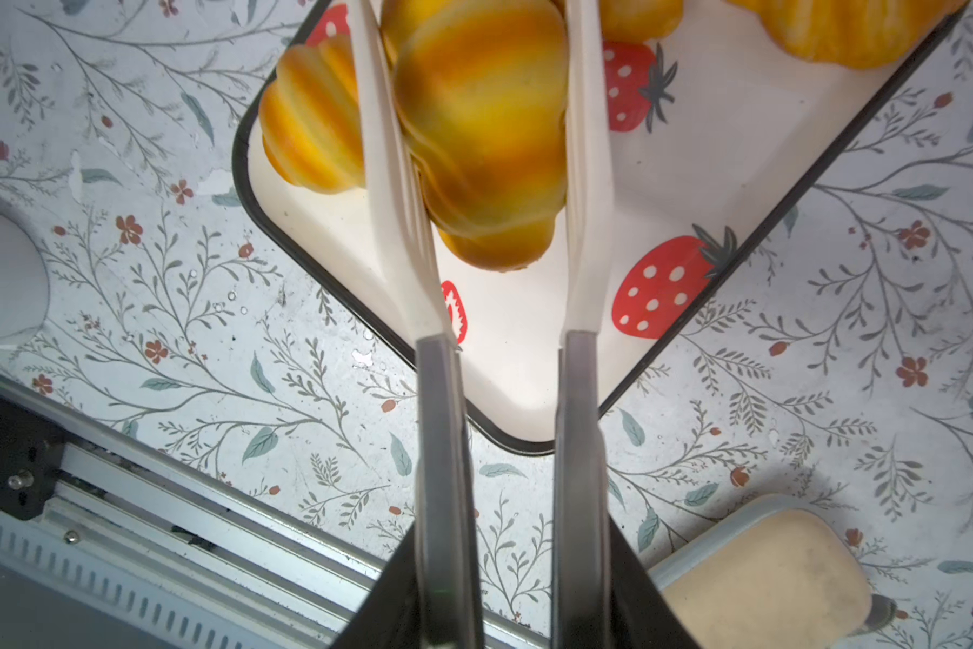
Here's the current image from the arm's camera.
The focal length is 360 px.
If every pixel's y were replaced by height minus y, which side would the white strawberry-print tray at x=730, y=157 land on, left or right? right
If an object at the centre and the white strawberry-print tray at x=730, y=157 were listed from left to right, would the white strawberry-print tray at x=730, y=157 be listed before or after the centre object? after
